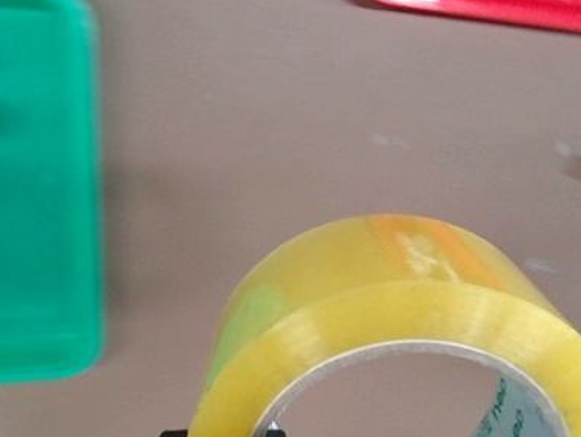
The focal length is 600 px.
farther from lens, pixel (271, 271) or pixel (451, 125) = Pixel (451, 125).
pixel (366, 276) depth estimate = 13.3 cm.
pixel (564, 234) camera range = 66.8 cm.
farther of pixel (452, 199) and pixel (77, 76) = Pixel (452, 199).
